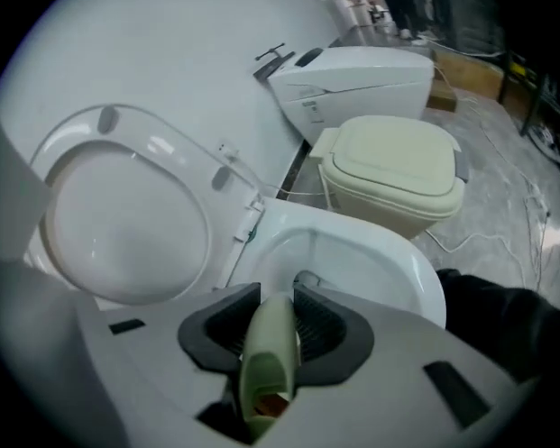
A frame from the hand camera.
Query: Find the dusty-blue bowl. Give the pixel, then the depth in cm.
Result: I'd need a view that shows the dusty-blue bowl, and this one doesn't.
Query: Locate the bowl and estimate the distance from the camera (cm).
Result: x=387, y=264, 17.4 cm
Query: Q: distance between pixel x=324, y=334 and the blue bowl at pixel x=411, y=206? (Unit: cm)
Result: I don't see any blue bowl in this image.
